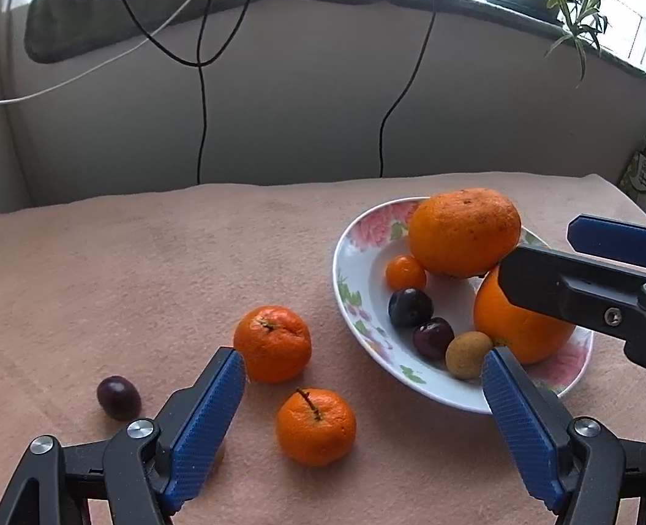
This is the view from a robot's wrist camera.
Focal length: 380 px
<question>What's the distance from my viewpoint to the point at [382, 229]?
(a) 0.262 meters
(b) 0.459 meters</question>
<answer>a</answer>
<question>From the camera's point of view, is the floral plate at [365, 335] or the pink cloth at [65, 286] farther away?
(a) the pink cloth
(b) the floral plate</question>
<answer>a</answer>
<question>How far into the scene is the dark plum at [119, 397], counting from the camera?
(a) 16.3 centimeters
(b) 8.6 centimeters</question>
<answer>a</answer>
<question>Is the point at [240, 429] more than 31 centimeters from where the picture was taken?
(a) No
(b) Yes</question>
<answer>a</answer>
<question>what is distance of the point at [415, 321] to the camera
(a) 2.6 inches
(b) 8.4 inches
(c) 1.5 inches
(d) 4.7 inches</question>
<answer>b</answer>
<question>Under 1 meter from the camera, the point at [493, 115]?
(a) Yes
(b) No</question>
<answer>a</answer>
